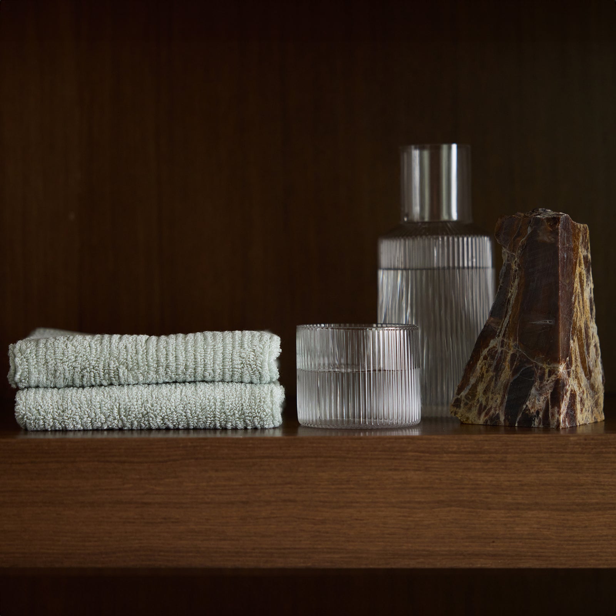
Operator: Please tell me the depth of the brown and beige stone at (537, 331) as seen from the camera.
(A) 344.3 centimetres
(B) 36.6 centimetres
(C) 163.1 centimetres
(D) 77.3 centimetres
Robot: (D) 77.3 centimetres
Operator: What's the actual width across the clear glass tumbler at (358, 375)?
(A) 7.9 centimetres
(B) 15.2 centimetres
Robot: (A) 7.9 centimetres
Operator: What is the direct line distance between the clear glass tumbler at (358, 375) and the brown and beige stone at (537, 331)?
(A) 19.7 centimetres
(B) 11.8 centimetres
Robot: (B) 11.8 centimetres
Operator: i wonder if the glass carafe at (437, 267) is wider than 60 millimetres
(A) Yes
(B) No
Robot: (A) Yes
